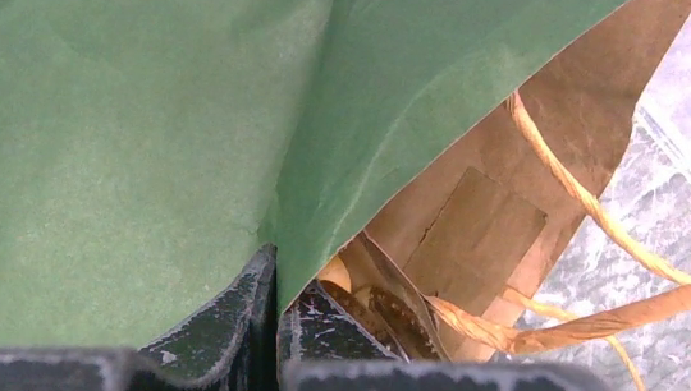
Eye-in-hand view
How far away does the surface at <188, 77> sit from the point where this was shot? 7.7 inches
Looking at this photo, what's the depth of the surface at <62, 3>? 8.0 inches
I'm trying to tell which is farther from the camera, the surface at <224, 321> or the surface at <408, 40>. the surface at <408, 40>
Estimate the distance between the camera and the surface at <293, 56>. 7.4 inches
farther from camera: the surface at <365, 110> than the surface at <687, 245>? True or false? false
